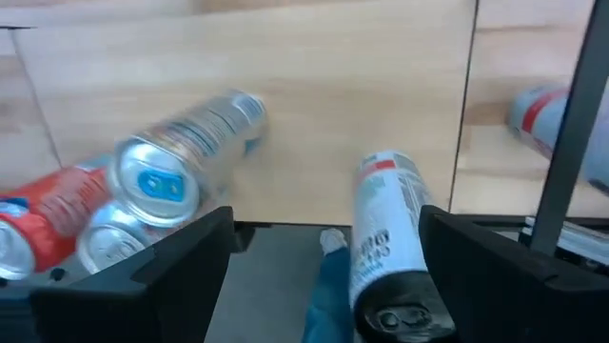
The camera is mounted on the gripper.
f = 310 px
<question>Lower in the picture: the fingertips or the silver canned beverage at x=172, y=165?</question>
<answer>The fingertips</answer>
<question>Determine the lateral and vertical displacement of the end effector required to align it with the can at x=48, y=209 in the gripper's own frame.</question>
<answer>20.0 cm left and 5.0 cm down</answer>
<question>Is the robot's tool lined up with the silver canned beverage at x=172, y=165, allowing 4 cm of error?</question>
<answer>No</answer>
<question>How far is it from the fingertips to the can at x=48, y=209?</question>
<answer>23.2 cm</answer>
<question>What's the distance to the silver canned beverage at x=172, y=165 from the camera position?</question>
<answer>16.1 cm</answer>
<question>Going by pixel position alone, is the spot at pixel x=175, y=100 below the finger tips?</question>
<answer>No</answer>
